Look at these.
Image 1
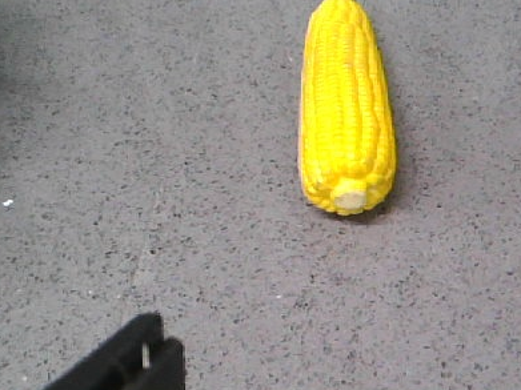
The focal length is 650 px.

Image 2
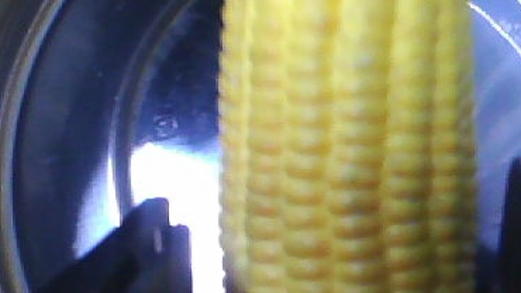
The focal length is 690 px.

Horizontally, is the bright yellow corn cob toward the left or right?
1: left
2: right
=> 2
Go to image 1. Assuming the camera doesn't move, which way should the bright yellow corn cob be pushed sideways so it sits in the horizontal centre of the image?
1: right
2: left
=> 2
